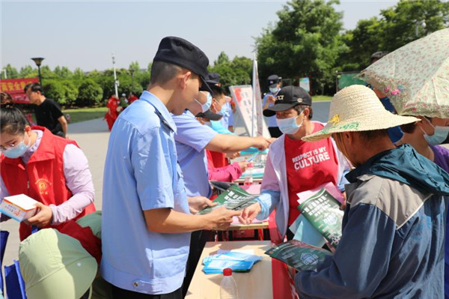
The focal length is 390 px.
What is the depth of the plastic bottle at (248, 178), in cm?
473.8
